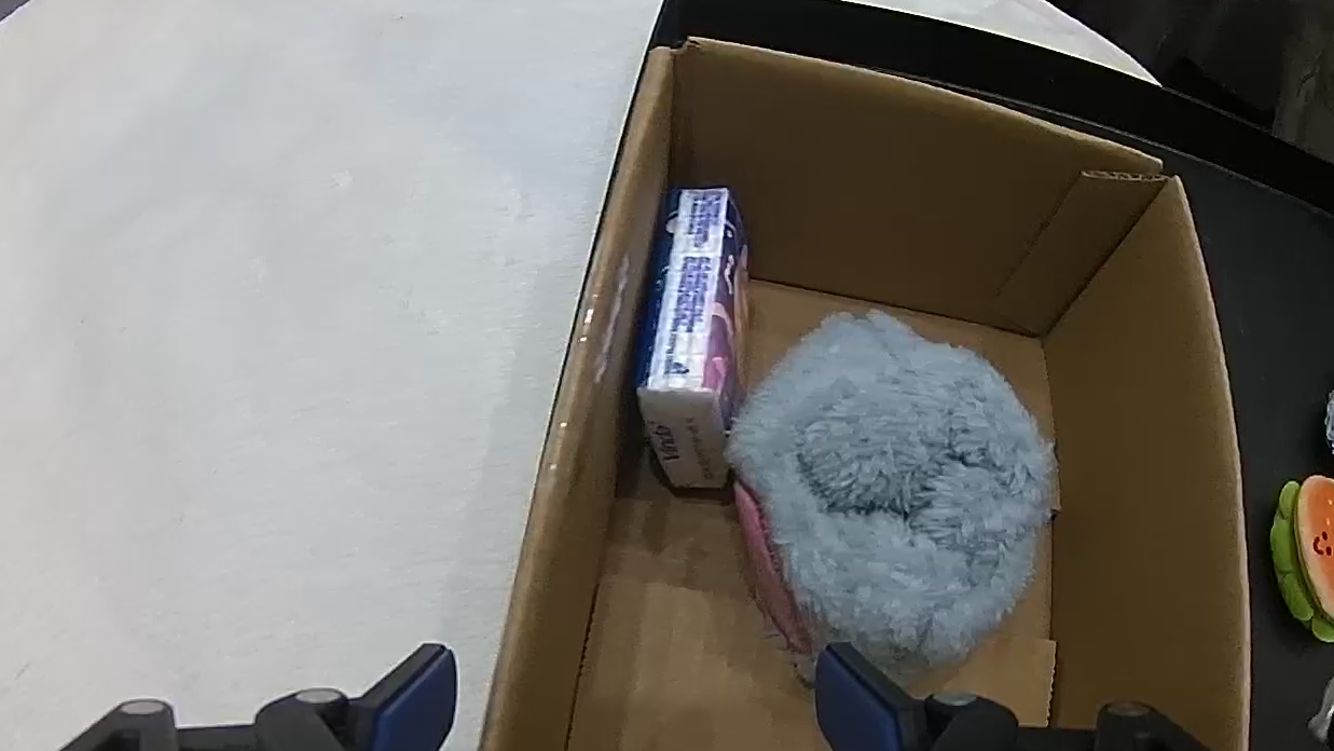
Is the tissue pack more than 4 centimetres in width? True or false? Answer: False
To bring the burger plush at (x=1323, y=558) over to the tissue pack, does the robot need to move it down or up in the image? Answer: Up
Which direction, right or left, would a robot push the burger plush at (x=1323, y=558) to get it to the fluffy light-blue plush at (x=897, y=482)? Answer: Left
